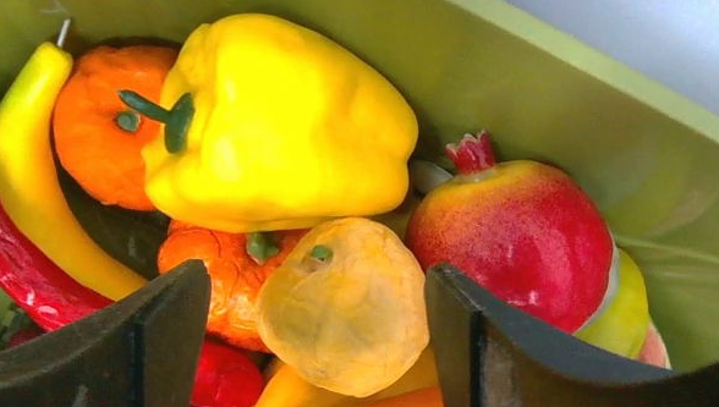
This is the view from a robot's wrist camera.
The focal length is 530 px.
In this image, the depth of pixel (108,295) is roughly 20 centimetres.
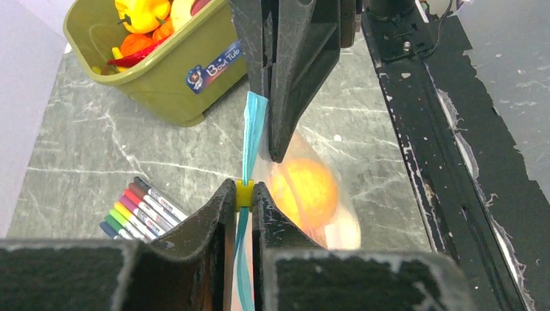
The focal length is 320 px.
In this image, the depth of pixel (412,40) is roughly 46 centimetres.
